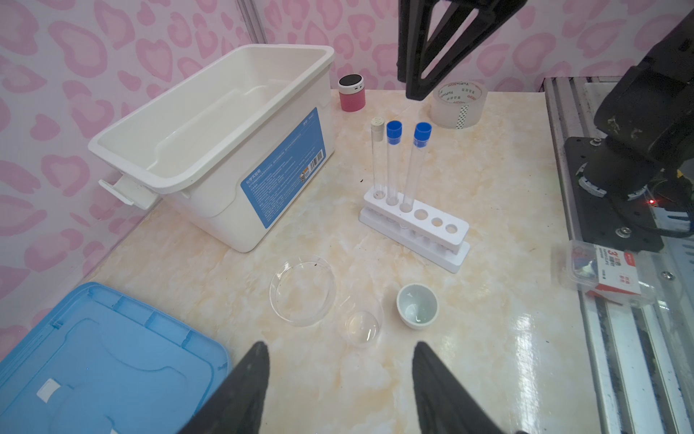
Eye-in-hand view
the spot at 69,73 z-depth: 39.2 cm
the spot at 452,226 z-depth: 30.4 cm
the spot at 305,340 z-depth: 29.9 cm
the spot at 407,306 z-depth: 28.9 cm
the spot at 291,389 z-depth: 27.0 cm
the spot at 358,122 z-depth: 56.2 cm
the spot at 428,159 distance from viewpoint: 45.0 cm
